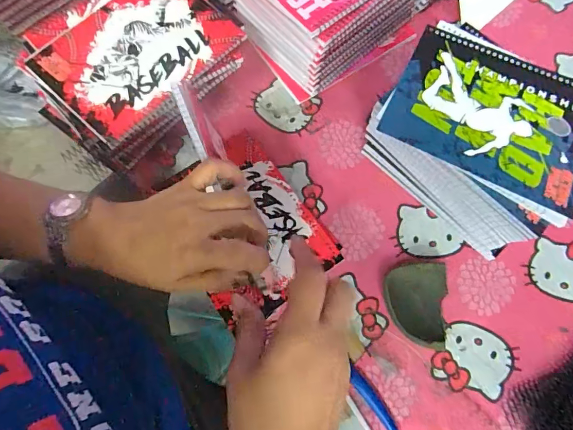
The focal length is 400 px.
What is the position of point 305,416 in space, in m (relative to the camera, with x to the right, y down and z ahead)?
(0.010, 0.112, 0.230)

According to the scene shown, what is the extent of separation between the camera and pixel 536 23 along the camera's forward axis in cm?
56.0

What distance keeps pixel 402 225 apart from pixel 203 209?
0.271 m

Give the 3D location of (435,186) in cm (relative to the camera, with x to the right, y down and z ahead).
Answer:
(16.6, -3.2, 44.8)

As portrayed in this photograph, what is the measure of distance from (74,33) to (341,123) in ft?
1.088

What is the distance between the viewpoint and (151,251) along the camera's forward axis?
290 mm

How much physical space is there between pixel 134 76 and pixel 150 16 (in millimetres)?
83

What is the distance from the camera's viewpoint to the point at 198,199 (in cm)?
30.9

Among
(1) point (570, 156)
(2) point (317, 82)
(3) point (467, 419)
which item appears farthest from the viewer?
(2) point (317, 82)

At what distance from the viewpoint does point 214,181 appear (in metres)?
0.330

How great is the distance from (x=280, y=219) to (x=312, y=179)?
0.072 m

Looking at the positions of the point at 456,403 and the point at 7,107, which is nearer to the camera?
the point at 456,403

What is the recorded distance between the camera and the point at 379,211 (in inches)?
19.27

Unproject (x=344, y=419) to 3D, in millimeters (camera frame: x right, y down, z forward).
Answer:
(60, 211, 428)

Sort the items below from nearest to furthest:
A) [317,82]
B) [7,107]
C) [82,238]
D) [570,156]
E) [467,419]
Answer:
[82,238]
[570,156]
[467,419]
[317,82]
[7,107]

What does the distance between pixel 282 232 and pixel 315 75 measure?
0.200 metres

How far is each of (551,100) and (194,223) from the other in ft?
1.218

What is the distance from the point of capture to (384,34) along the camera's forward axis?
0.533 metres

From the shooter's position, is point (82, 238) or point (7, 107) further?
point (7, 107)

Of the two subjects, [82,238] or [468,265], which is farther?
[468,265]

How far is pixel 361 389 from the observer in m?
0.437

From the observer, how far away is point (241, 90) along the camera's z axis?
532mm

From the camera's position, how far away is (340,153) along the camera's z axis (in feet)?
1.677
